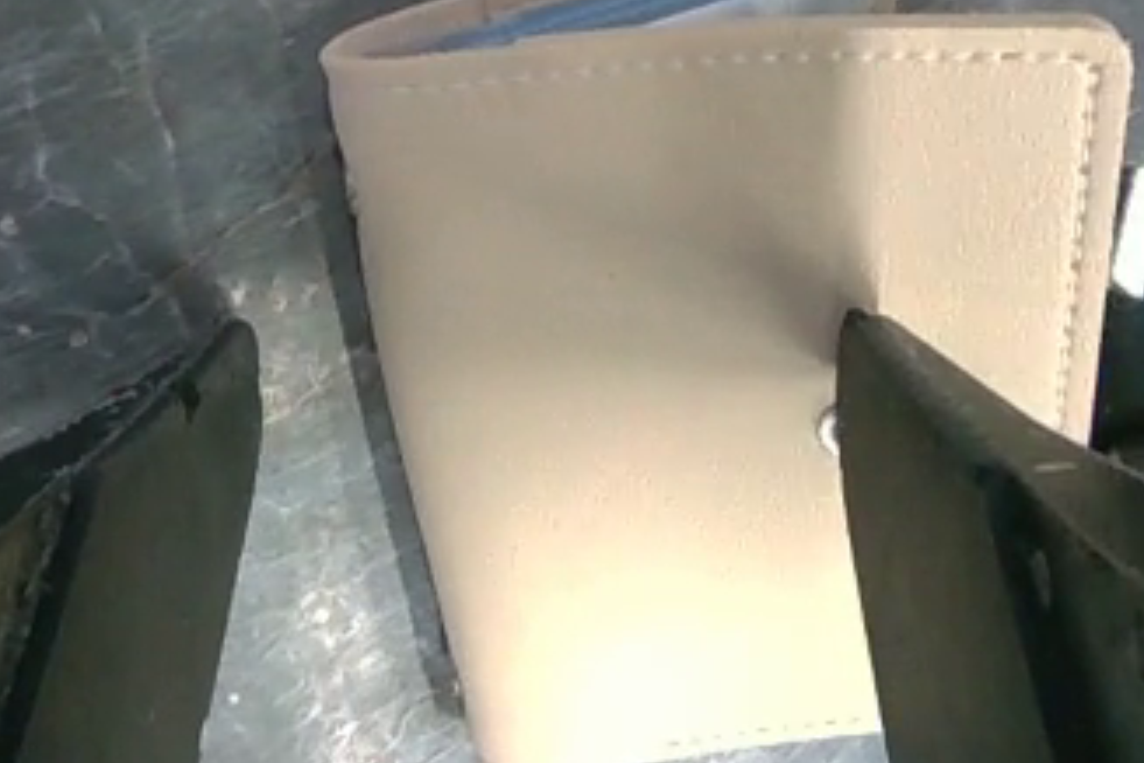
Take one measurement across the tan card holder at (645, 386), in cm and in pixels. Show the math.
Real size ≈ 7.9 cm
Edges: (395, 411), (1108, 248)
Size in pixels = √((1108 − 395)² + (411 − 248)²) = 731 px
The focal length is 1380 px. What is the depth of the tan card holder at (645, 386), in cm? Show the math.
Depth = focal length × real size / size in pixels = 1380 × 7.9 / 731 = 14.9 cm
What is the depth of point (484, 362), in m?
0.151
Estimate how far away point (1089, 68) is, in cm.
13.6
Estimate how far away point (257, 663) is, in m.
0.168
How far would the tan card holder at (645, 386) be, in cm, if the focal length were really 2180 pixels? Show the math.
Depth = focal length × real size / size in pixels = 2180 × 7.9 / 731 = 23.6 cm
